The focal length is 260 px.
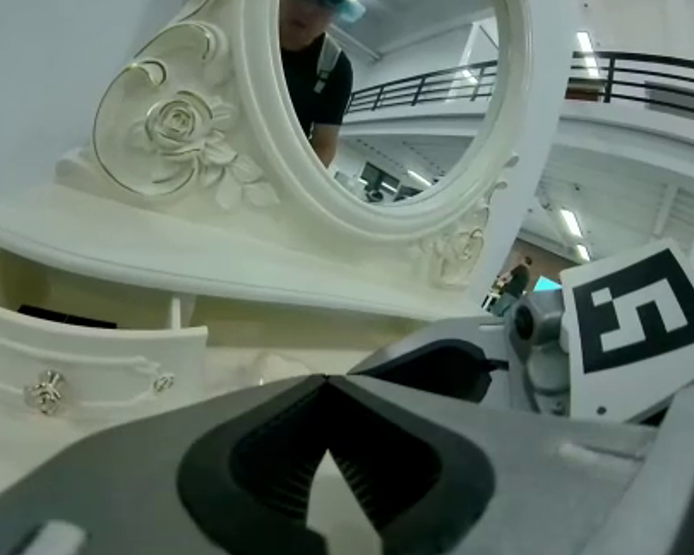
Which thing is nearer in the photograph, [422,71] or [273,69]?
[273,69]

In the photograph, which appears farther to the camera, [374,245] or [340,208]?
[374,245]

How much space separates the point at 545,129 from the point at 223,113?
2.721 feet

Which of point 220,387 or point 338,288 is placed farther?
point 338,288

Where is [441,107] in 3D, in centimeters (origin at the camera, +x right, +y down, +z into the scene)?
(149.5, -255.4, 336.7)

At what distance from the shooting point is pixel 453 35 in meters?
3.24

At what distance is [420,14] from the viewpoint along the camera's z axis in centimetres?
303.5

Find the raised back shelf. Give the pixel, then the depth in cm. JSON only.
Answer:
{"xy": [199, 254], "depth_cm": 19.7}

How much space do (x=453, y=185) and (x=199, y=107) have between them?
416 mm

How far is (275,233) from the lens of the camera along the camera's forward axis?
30.7 centimetres

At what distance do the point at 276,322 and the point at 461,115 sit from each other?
385.7 cm

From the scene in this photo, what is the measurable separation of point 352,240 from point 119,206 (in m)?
0.29

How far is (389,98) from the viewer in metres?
4.41

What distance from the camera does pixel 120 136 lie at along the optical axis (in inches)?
6.75

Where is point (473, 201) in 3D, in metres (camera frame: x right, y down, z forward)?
(0.239, -0.138, 0.450)

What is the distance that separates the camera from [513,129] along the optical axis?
42.7 centimetres

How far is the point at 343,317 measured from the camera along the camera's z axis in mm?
421

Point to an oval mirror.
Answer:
(388, 29)

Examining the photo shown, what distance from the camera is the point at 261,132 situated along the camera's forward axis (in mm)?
234
